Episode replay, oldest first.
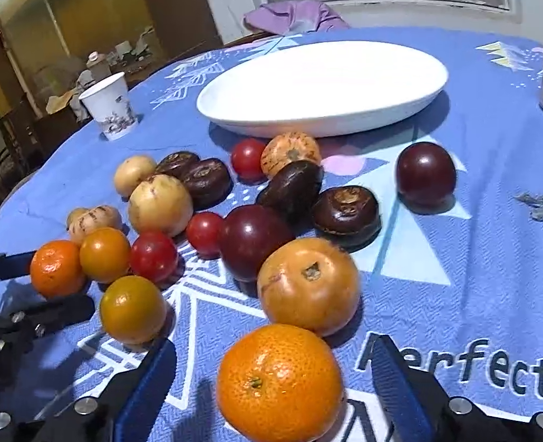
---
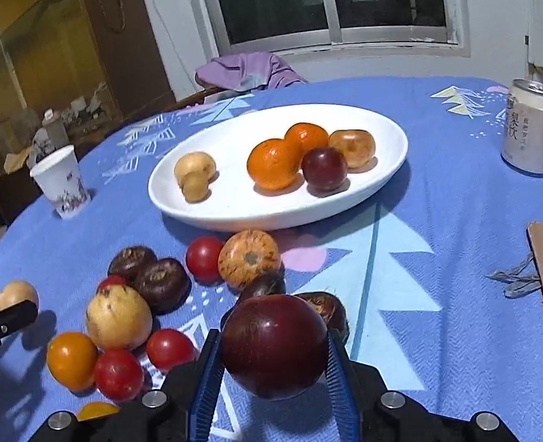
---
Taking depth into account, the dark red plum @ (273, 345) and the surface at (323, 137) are 0.240 m apart.
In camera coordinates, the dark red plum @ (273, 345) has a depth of 0.103 m.
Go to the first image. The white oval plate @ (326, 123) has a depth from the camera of 0.223 m.
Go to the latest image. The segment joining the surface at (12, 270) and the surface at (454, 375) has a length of 0.459 m.
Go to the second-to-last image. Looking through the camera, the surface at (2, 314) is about 0.208 m away.
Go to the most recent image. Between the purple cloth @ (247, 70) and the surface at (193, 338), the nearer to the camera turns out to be the surface at (193, 338).
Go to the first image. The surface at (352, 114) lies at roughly 0.215 m from the camera.
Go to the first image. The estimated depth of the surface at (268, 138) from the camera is 0.281 m.
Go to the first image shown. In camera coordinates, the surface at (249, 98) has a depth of 0.359 m.
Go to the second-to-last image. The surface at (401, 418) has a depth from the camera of 0.076 m.
